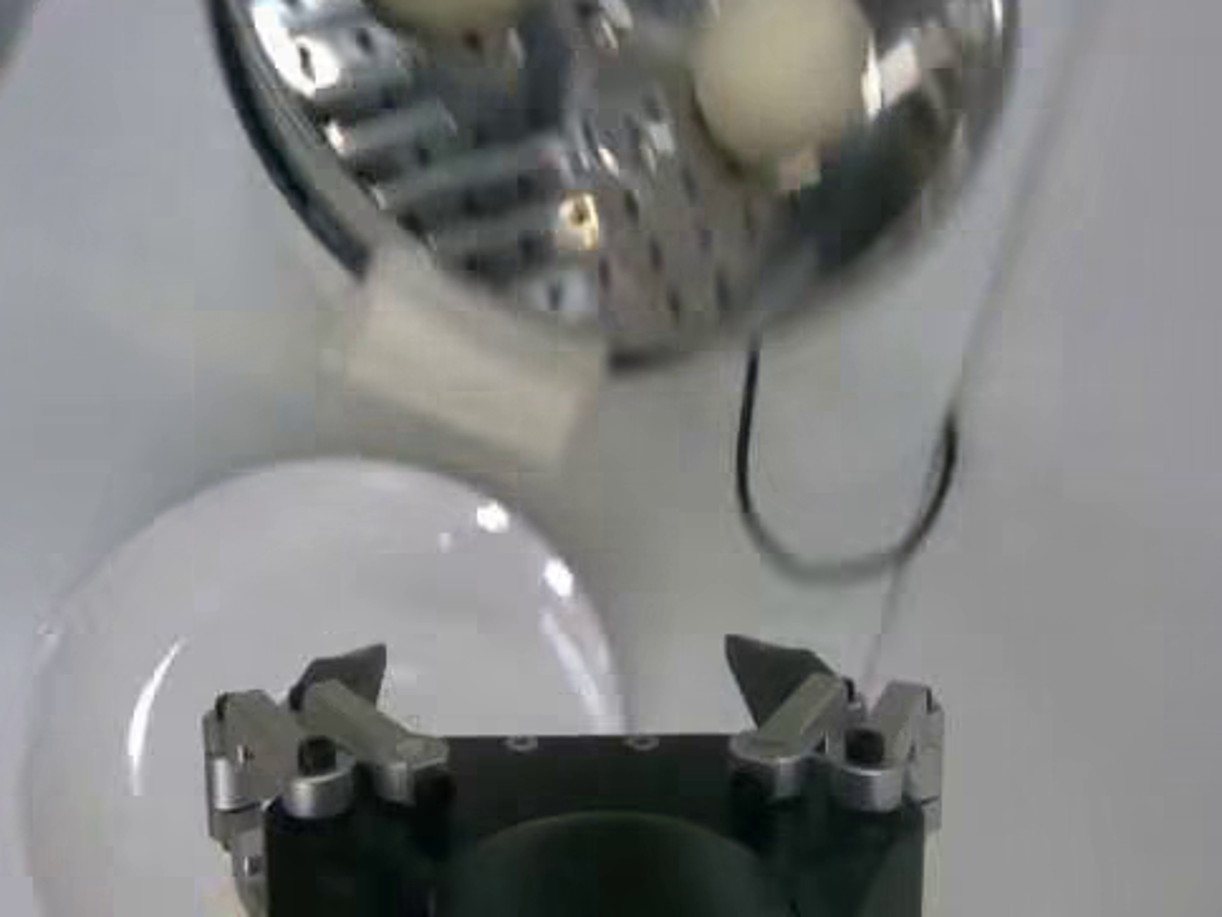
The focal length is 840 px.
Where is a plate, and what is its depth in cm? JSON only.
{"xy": [329, 557], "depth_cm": 44.7}
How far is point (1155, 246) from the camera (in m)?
0.515
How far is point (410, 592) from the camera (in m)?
0.461
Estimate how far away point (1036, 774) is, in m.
0.548
